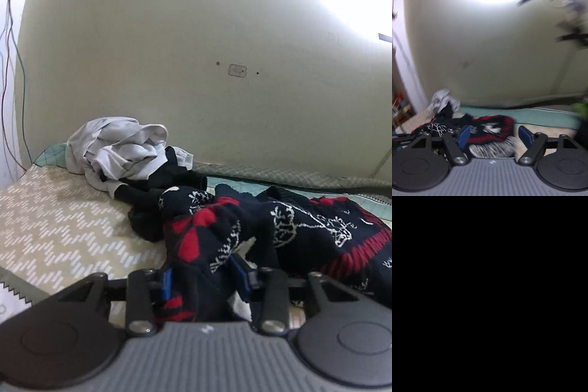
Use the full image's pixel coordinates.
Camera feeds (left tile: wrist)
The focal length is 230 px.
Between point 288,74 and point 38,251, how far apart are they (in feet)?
1.702

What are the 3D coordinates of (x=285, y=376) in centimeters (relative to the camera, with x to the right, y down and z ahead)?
(2.0, 4.1, 3.6)

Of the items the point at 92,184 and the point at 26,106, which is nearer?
the point at 92,184

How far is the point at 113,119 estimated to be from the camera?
1.285 feet

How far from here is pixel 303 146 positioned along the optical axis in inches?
17.73

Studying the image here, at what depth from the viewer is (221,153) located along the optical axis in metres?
0.477

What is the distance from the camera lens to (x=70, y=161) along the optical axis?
40.5 cm

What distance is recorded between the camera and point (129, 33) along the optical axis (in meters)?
0.374

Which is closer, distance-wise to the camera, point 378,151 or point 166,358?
point 166,358

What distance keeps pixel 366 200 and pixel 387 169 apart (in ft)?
0.524

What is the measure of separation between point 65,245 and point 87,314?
0.205 metres

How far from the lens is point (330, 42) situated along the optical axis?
33.8cm

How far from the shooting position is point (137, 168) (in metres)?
0.324

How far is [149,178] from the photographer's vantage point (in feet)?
1.048

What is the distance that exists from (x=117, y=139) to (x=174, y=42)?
238 mm

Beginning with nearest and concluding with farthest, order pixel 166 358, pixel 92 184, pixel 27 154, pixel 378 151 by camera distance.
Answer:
pixel 166 358 < pixel 92 184 < pixel 378 151 < pixel 27 154

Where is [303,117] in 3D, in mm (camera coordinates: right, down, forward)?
(230, -173, 424)
